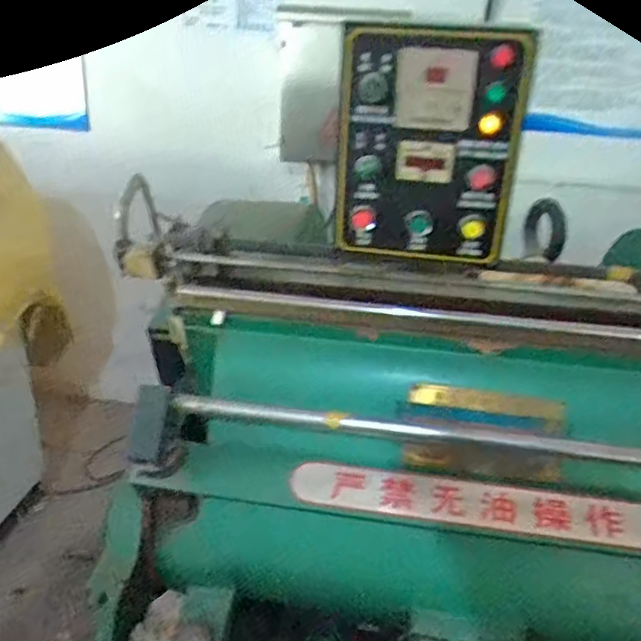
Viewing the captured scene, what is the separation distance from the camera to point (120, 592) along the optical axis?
879 mm

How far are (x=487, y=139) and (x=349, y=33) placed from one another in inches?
6.99

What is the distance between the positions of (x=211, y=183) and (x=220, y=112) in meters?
0.28

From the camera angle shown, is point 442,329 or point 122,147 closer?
point 442,329

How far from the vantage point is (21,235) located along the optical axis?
1.71 metres

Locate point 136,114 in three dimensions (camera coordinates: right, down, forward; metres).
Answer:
(-0.693, -0.774, 2.249)

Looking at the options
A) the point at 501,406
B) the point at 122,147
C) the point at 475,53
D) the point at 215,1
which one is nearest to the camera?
the point at 475,53

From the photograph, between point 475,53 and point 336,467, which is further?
point 336,467

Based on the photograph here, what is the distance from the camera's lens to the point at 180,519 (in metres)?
0.92

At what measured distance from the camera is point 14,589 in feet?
5.57

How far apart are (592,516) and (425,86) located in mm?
590

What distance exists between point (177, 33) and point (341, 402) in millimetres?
1663

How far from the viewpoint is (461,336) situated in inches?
34.73

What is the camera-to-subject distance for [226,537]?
931 mm

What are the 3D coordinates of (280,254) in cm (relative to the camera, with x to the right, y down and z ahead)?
(-6.3, -10.4, 94.5)

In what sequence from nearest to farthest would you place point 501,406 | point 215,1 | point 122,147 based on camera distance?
point 501,406 → point 215,1 → point 122,147

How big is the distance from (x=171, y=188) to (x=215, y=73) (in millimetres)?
482

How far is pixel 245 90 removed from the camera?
2111 millimetres

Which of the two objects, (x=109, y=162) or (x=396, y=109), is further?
(x=109, y=162)

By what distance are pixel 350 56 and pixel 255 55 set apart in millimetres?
1572

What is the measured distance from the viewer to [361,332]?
3.000 feet

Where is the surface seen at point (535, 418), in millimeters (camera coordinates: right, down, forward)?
(297, 136, 828)

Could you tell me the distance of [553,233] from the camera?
1.00 meters
